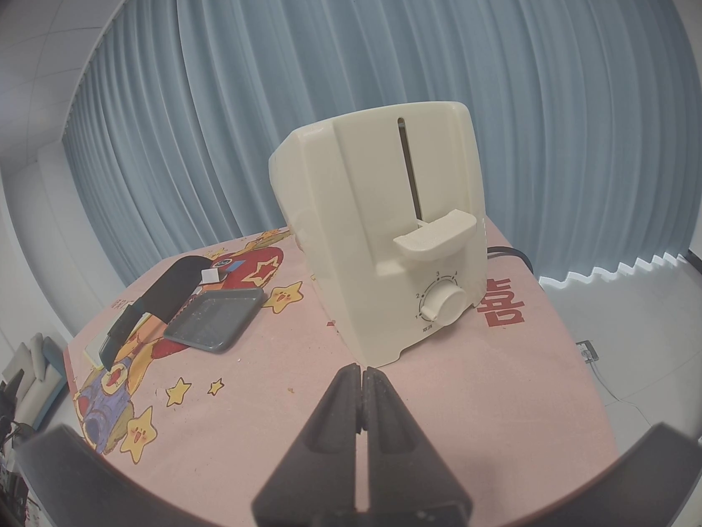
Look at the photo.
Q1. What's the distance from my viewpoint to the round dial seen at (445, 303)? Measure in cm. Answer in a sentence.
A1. The camera is separated from the round dial seen at (445, 303) by 13.2 cm.

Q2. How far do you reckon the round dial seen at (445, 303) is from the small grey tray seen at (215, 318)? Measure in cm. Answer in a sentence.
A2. The direct distance between the round dial seen at (445, 303) and the small grey tray seen at (215, 318) works out to 28.7 cm.

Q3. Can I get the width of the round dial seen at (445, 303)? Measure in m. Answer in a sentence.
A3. A gripper closing on the round dial seen at (445, 303) needs an opening of about 0.030 m.

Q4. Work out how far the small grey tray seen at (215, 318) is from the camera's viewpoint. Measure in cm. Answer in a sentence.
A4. Looking through the camera, the small grey tray seen at (215, 318) is about 25.4 cm away.

